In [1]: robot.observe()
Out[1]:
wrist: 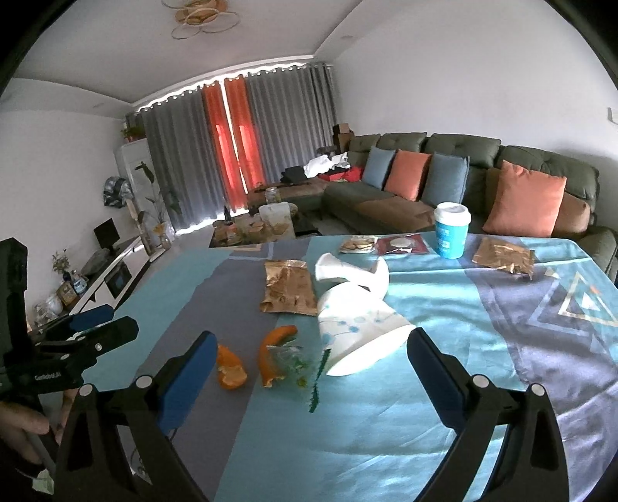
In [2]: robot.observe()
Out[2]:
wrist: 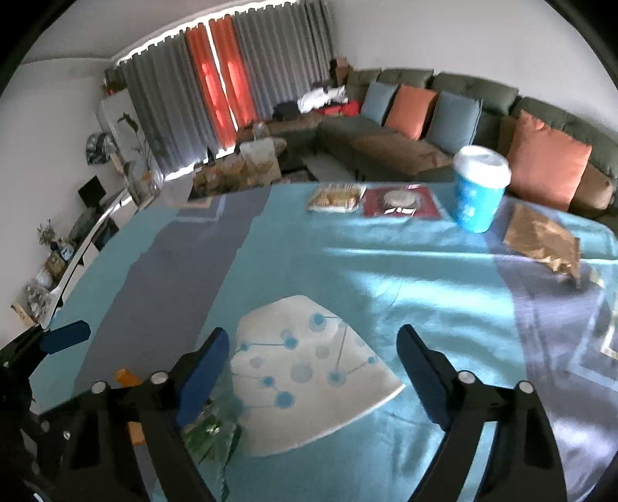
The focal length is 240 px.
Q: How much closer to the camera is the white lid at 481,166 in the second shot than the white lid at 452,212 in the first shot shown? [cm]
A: 14.2 centimeters
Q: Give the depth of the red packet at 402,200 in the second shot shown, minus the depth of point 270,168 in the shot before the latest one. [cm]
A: -327.1 centimeters
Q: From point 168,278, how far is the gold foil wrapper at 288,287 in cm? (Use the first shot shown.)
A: 28.9 centimeters
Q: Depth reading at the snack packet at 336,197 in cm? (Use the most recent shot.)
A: 25.6 centimeters
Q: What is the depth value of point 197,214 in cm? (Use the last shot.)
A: 30.7 centimeters
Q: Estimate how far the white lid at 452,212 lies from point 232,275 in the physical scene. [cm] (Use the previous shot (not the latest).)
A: 36.3 centimeters
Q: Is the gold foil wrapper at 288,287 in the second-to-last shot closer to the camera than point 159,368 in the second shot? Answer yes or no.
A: no
